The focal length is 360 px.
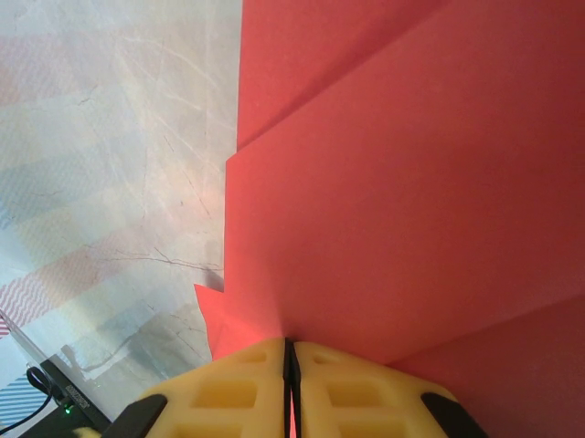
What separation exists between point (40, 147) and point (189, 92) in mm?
102

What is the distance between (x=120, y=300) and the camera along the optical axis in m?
0.16

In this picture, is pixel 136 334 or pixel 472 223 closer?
pixel 472 223

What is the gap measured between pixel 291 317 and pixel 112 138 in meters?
0.07

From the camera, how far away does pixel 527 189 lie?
1.75 inches

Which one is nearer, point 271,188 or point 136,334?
point 271,188

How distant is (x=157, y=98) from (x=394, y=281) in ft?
0.21

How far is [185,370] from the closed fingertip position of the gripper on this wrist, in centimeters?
8.0

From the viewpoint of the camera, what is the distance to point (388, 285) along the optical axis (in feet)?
0.21

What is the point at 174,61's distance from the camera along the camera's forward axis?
0.241 ft

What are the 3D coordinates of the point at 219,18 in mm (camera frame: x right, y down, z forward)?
(-12, -35, 62)

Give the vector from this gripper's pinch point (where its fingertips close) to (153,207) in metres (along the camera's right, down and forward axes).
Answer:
(-0.042, -0.039, 0.014)

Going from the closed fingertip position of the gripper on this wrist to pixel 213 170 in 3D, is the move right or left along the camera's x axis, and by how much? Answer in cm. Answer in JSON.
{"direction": "left", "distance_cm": 1.8}

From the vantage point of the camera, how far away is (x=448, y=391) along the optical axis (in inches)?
2.58

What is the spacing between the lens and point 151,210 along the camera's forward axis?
0.11 metres

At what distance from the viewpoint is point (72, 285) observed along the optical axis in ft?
0.68

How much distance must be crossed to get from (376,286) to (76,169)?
0.380 feet

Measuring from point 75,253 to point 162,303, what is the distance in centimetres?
7.1

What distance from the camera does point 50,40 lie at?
100 millimetres

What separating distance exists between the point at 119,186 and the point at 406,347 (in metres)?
0.10

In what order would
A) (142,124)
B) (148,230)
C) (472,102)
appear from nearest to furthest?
(472,102) < (142,124) < (148,230)

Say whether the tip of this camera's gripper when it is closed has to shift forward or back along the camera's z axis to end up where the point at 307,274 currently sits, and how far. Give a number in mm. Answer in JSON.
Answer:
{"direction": "back", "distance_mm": 17}

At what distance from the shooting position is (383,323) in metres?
0.07

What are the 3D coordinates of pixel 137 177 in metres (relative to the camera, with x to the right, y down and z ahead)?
(-0.044, -0.012, 0.104)

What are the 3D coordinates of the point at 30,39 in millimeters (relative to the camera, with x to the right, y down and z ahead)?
(-77, -54, 107)

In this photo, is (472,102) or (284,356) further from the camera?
(284,356)

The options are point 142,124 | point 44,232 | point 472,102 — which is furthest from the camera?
point 44,232
